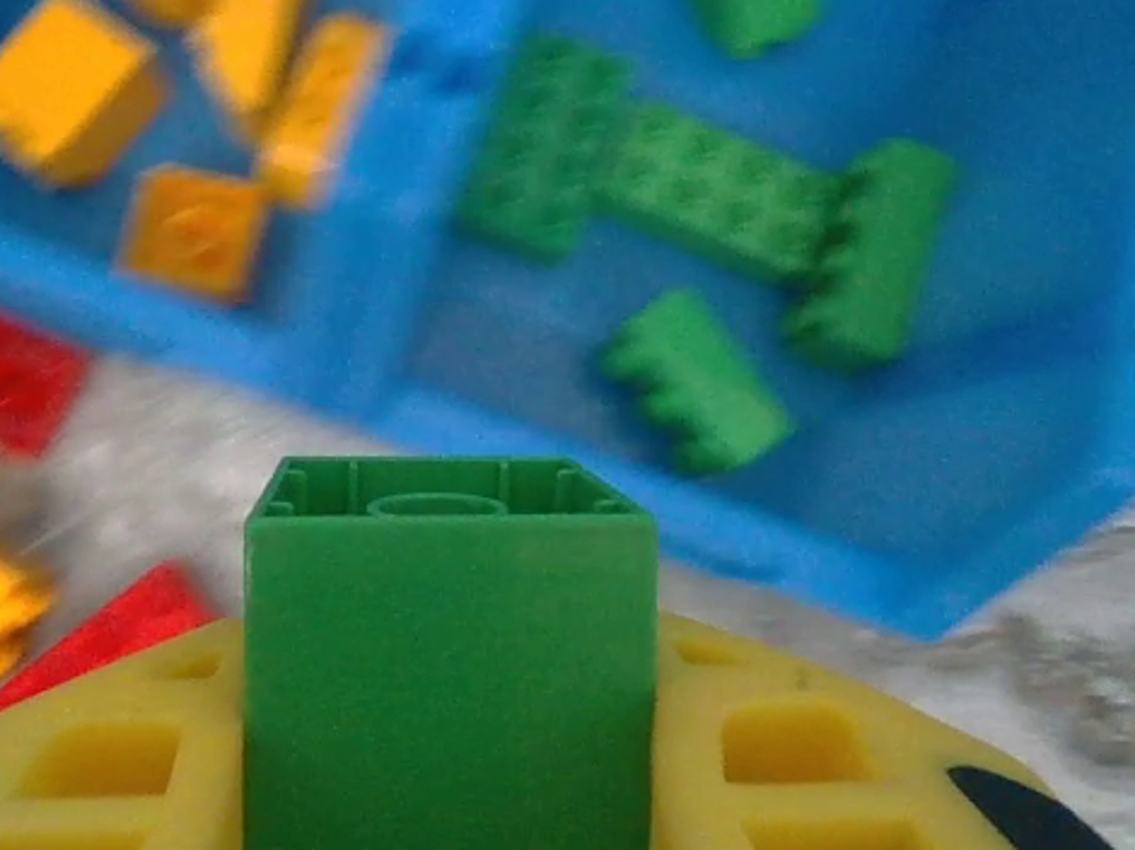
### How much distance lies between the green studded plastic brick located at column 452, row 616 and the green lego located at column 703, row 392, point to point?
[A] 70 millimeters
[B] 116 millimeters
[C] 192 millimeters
[C] 192 millimeters

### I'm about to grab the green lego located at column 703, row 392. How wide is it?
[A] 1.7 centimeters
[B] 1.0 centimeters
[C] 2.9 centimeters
[C] 2.9 centimeters

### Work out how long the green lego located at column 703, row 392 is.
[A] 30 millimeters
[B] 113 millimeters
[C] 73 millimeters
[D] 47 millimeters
[D] 47 millimeters

